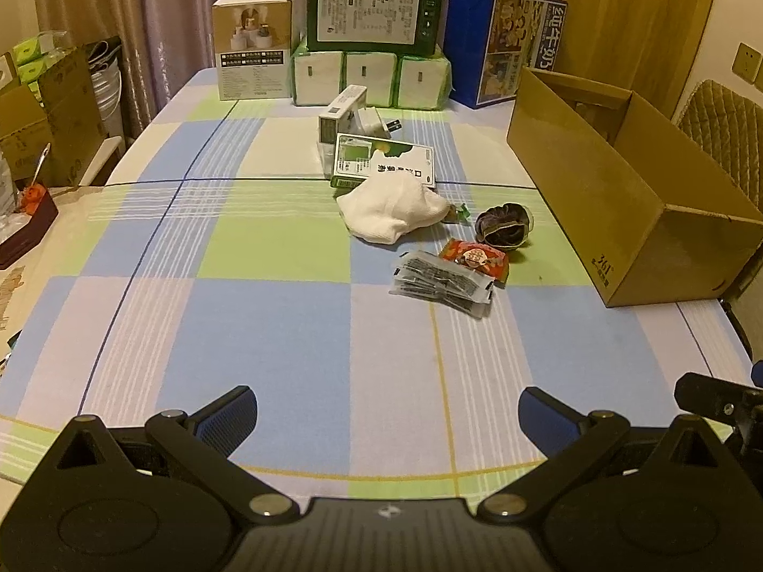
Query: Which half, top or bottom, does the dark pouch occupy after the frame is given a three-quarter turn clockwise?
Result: top
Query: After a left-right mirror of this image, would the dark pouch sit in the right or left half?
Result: left
